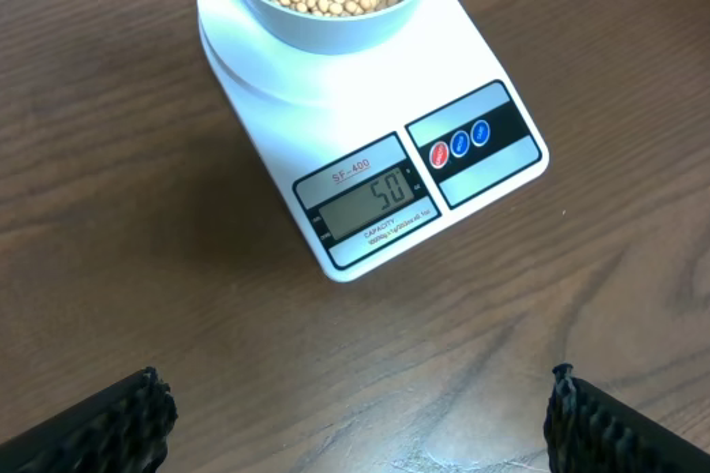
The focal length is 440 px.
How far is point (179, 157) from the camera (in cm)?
26.3
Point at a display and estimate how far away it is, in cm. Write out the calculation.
Pixel: (382, 195)
Edges: (327, 225), (405, 183)
Size in the image = √((405 - 327)² + (225 - 183)²) = 89 px
True size ≈ 5.0 cm
Depth = focal length · true size / size in the image = 440 · 5.0 / 89 = 24.7 cm
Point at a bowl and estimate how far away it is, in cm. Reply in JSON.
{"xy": [319, 34], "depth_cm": 20.8}
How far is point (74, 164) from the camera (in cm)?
25.8
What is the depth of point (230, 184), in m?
0.262
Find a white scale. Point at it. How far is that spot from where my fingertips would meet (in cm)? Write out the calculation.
Where the fingertips would meet: pixel (358, 402), depth ≈ 9.5 cm
White scale: pixel (391, 128), depth ≈ 25.2 cm
Ahead = object depth - fingertip depth = 25.2 - 9.5 = 15.7 cm
Right of the fingertips ≈ 1.7 cm
Down from the fingertips ≈ -10.0 cm
Total distance = √(ahead² + right² + down²) = √(15.7² + 1.7² + (-10.0)²) = 18.7 cm
